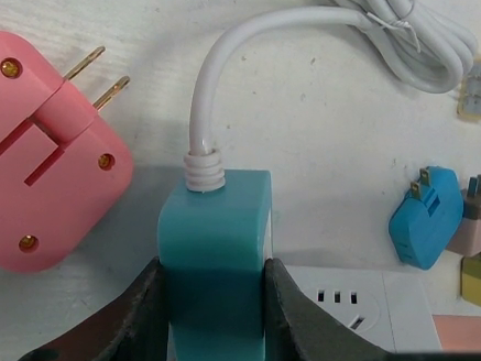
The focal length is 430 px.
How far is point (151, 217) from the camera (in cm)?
17.7
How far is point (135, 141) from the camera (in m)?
0.17
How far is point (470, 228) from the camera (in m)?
0.32
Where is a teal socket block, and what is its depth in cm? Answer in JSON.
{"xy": [214, 234], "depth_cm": 12.6}
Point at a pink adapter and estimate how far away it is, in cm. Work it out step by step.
Location: (1, 154)
Opposite edges: (9, 33), (9, 269)
Span in the image = 269 - 33 = 236 px
Real span ~ 7.0 cm
Distance = focal length * real span / span in the image = 430 * 7.0 / 236 = 12.8 cm
